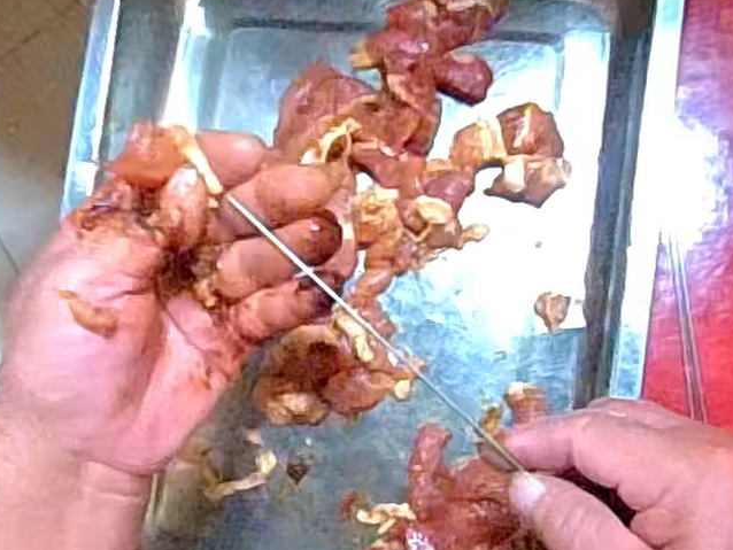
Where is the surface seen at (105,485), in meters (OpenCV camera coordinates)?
(-0.092, 0.075, 0.288)

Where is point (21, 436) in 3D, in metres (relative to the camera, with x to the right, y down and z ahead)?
(-0.115, 0.055, 0.276)

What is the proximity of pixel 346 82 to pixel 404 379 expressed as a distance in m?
0.145

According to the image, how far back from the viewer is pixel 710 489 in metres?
0.231

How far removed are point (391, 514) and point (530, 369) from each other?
92 millimetres

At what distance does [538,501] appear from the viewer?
0.878 feet

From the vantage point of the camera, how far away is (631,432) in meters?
0.250

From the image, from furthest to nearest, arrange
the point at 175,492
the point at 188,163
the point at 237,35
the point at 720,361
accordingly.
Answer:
the point at 237,35, the point at 175,492, the point at 720,361, the point at 188,163

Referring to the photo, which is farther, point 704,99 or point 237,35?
point 237,35

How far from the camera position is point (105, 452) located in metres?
0.285

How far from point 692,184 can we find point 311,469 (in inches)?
8.59

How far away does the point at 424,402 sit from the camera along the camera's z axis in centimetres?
37.0

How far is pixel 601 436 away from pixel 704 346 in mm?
134

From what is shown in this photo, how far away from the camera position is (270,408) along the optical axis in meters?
0.381

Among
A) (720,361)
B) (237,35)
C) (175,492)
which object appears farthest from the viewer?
(237,35)

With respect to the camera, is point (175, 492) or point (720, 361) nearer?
point (720, 361)

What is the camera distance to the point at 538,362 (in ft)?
1.216

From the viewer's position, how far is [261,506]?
0.383 m

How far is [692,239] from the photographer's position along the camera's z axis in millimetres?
369

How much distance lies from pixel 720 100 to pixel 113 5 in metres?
0.284

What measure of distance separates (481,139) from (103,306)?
189 mm

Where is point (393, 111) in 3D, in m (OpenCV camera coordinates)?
(0.013, -0.073, 0.388)

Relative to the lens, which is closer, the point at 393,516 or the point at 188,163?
the point at 188,163
